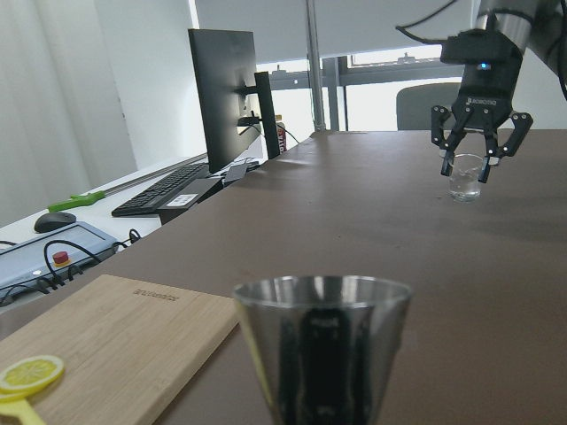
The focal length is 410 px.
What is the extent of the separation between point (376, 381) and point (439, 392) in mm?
245

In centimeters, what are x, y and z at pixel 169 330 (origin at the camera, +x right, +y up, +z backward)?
(-12.5, -12.7, -45.3)

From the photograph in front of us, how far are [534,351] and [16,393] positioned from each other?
481mm

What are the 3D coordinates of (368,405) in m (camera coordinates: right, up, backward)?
(0.032, -0.072, -0.154)

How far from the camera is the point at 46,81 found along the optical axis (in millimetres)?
2328

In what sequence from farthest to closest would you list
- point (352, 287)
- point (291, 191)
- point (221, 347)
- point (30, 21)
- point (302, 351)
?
1. point (30, 21)
2. point (291, 191)
3. point (221, 347)
4. point (352, 287)
5. point (302, 351)

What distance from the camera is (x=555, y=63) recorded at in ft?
2.093

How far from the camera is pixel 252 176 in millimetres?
1027

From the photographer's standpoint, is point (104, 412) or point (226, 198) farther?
point (226, 198)

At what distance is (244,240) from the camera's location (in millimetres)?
687

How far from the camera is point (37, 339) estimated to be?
1.521 ft

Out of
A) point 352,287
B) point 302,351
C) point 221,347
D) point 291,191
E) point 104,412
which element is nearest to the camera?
point 302,351

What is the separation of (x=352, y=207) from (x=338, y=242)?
0.144m

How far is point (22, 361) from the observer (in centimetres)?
41.7

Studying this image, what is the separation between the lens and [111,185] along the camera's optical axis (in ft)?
4.754

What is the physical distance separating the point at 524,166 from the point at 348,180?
1.216 feet

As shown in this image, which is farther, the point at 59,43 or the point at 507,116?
the point at 59,43

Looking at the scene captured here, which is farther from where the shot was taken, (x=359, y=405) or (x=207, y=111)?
(x=207, y=111)

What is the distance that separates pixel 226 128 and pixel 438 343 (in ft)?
2.545

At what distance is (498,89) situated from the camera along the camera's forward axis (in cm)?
59.0

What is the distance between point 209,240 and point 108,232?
47.8cm

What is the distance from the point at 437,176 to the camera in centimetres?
87.8

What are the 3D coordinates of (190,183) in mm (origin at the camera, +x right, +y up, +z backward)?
(-263, 88, -1156)
